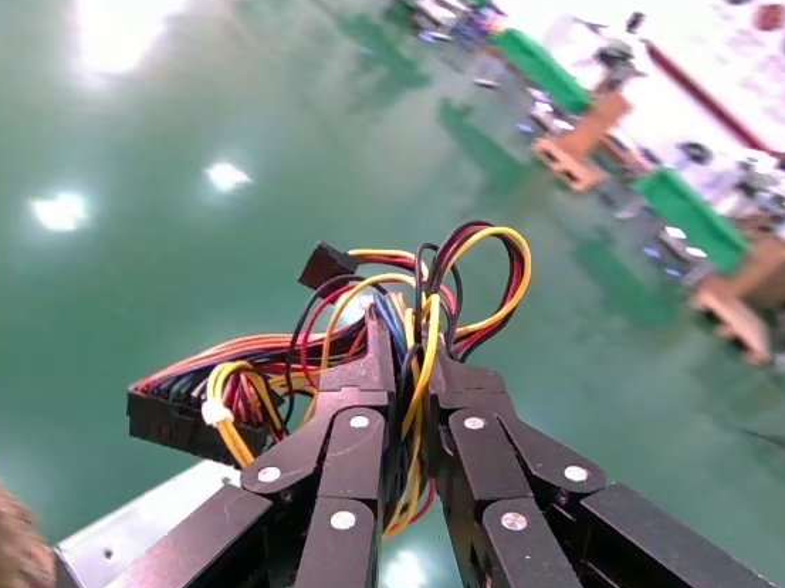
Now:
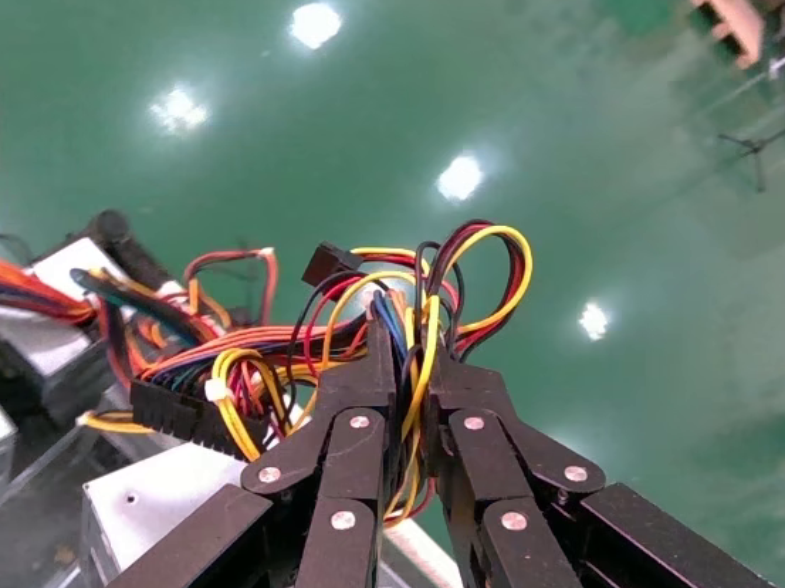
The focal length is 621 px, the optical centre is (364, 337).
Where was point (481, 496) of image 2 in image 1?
on the gripper
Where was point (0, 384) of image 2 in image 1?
out of view
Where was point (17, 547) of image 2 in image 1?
out of view
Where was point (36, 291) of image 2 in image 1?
out of view
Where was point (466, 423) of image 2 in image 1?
on the gripper
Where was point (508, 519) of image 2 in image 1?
on the gripper
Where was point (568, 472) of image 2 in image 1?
on the gripper
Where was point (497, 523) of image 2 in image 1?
on the gripper
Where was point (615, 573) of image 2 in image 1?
on the gripper
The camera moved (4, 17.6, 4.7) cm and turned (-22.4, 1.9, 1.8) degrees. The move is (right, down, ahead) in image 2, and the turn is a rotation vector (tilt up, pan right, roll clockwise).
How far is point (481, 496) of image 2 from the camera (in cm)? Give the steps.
In image 1: it moves with the camera, so can't triangulate
Depth by eye: about 9.3 cm
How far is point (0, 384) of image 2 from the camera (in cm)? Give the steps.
In image 1: out of view, so can't triangulate
Depth by eye: about 39.8 cm
